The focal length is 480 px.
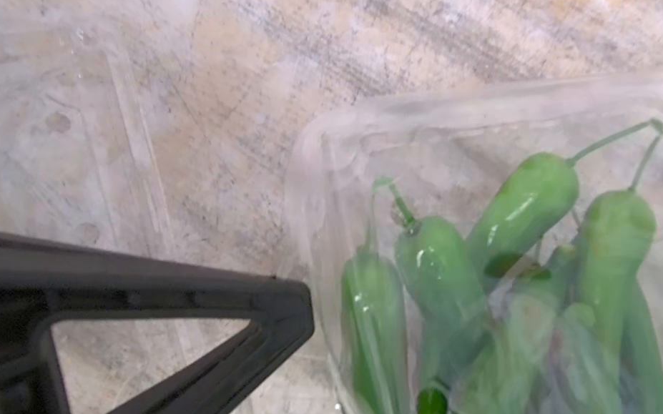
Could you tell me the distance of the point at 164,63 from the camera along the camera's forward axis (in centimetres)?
22.7

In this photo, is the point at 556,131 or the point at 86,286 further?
the point at 556,131

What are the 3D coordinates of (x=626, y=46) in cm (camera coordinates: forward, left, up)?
(20.6, -13.6, 6.9)

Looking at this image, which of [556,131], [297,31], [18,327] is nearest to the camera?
[18,327]

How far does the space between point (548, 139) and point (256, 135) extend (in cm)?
12.5

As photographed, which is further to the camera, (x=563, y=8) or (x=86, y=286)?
(x=563, y=8)

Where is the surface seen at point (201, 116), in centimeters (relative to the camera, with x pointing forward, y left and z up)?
(21.9, 5.3, 3.5)

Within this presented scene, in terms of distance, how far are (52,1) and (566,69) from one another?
0.23 m

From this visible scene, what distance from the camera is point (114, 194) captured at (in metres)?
0.21

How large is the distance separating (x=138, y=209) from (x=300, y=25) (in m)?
0.10

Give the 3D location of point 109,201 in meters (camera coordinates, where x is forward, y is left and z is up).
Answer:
(0.213, 0.087, 0.001)

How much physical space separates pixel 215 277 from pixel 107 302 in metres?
0.02

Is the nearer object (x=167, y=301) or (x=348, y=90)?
(x=167, y=301)

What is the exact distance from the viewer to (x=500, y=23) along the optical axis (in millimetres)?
215

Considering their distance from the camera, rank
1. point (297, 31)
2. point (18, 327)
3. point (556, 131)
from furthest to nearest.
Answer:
point (297, 31) → point (556, 131) → point (18, 327)

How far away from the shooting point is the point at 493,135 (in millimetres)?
202

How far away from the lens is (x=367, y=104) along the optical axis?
0.21 m

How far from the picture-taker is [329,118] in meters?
0.21

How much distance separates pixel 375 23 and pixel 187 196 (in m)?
0.11

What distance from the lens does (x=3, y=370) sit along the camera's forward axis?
91 mm

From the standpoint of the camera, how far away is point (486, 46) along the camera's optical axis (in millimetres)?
213

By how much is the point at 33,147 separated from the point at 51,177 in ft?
0.05

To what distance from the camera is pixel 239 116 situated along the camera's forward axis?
217 millimetres
